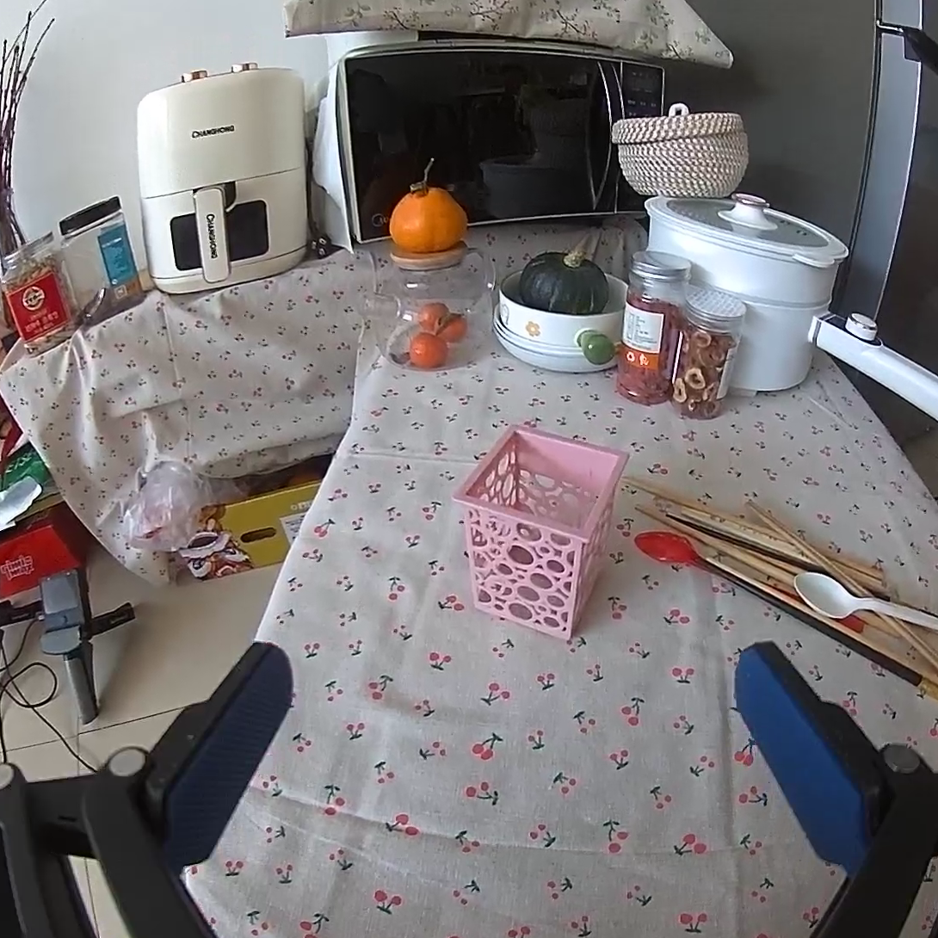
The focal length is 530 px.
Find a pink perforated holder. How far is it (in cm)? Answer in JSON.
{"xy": [556, 557], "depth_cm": 27.8}
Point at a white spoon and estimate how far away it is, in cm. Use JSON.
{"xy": [818, 588], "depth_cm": 32.9}
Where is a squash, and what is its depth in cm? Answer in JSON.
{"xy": [427, 219], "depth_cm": 47.5}
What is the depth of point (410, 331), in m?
0.550
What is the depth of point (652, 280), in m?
0.442
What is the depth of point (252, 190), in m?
0.514
